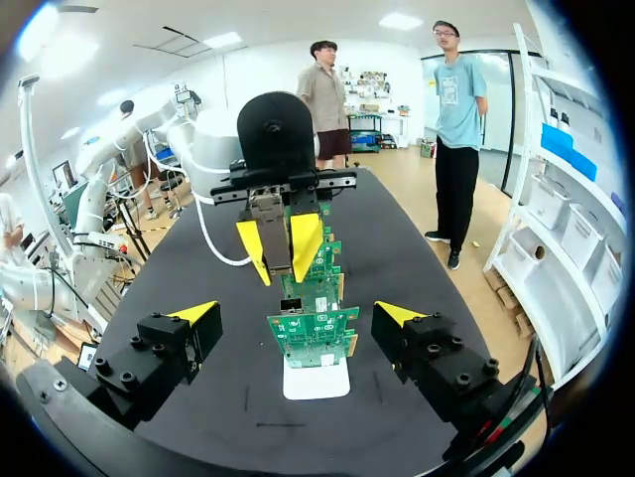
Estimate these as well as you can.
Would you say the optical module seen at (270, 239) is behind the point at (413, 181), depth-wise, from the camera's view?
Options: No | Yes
No

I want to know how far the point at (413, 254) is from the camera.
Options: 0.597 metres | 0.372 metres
0.372 metres

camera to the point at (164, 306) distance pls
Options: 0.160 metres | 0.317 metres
0.317 metres

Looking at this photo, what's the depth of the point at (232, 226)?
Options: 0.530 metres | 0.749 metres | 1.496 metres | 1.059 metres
0.530 metres

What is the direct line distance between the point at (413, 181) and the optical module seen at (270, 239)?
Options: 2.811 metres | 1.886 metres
2.811 metres

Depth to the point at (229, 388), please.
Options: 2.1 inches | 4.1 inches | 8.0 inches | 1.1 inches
8.0 inches

